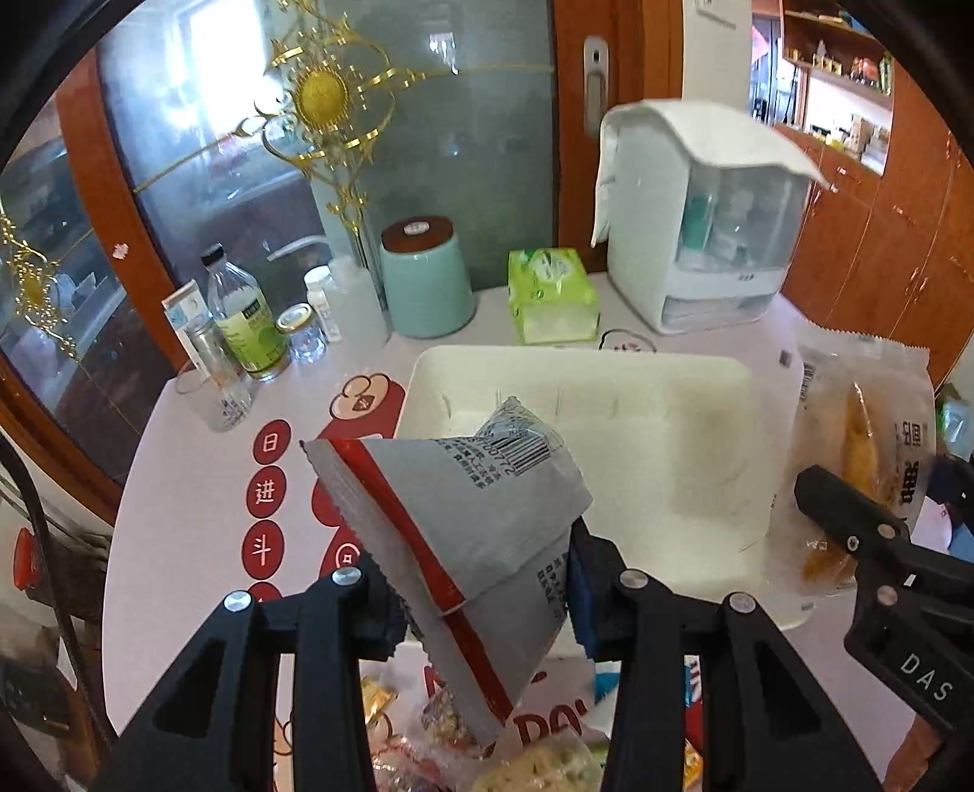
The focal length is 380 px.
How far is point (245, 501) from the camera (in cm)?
34.6
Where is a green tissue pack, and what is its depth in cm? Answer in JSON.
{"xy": [553, 301], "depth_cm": 41.0}
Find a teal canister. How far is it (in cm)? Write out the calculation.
Pixel: (431, 301)
Opposite edges: (384, 288), (465, 266)
Apparent span = √((465 − 384)² + (288 − 266)²) = 84 px
Actual span ≈ 10.2 cm
Depth = focal length × actual span / apparent span = 380 × 10.2 / 84 = 46.1 cm
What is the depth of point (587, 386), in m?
0.348
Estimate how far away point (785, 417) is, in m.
0.356
